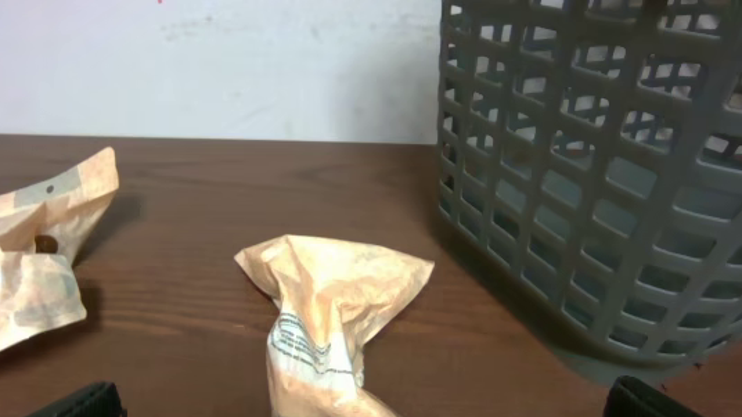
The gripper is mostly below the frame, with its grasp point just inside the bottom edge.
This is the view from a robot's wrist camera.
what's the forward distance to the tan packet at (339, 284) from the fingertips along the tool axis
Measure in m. 0.186 metres
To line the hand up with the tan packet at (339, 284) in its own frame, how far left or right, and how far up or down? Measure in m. 0.003 metres right, 0.079 metres down
